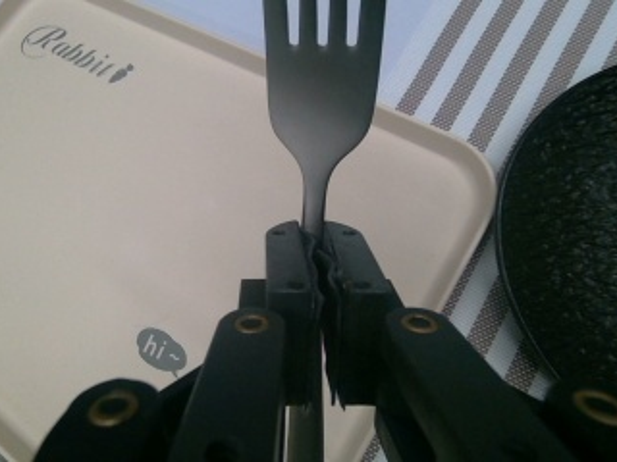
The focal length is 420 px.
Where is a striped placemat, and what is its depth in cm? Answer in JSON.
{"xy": [498, 52], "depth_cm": 25.2}
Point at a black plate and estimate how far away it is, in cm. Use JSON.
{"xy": [589, 231], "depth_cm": 20.2}
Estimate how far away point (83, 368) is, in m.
0.233
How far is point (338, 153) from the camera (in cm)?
9.6
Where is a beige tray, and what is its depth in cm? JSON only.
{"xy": [78, 197], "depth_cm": 26.8}
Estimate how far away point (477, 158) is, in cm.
22.1
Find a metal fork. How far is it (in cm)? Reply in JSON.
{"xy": [322, 76], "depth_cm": 9.4}
